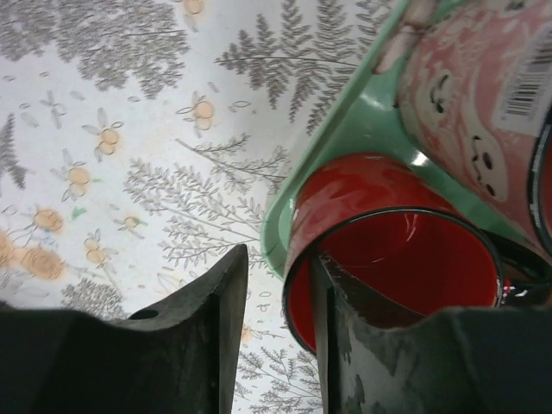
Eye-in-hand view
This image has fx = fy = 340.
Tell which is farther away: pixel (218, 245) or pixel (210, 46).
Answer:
pixel (218, 245)
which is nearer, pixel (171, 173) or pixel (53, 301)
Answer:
pixel (171, 173)
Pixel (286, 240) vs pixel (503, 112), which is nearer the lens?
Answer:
pixel (503, 112)
